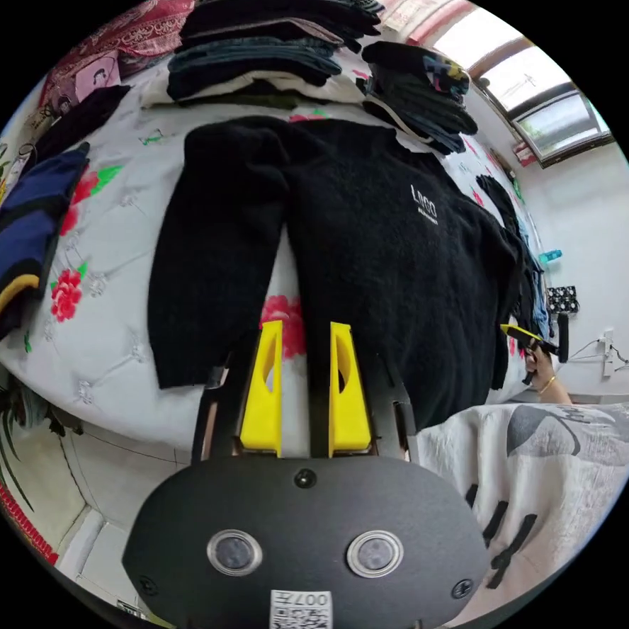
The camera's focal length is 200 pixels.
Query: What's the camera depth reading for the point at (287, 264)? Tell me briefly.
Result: Estimated at 26.8 centimetres.
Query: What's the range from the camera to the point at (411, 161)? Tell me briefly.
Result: It's roughly 38.8 centimetres from the lens.
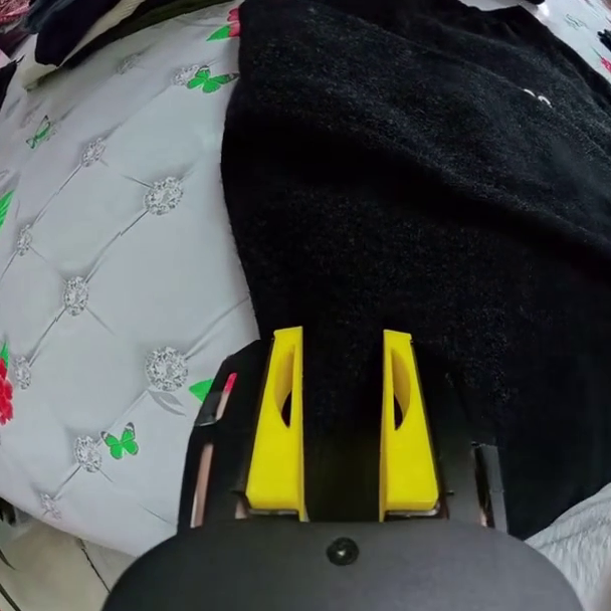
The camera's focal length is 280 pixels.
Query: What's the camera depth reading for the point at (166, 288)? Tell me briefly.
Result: Estimated at 21.3 centimetres.
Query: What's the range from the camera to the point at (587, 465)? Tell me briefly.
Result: It's roughly 14.4 centimetres from the lens.
